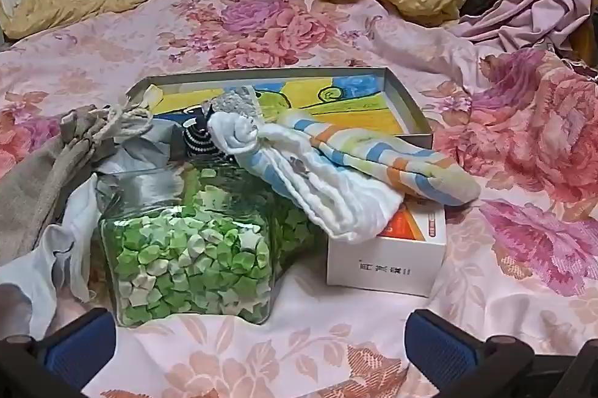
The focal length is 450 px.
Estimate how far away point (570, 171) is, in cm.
31.9
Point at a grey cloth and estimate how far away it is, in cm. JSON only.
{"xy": [12, 298], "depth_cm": 23.4}
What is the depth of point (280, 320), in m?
0.268
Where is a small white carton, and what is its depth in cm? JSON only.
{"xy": [384, 256], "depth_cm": 27.6}
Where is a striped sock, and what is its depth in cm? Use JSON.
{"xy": [384, 158], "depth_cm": 28.8}
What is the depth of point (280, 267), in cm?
29.2
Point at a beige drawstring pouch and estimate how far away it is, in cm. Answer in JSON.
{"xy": [36, 189], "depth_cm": 31.6}
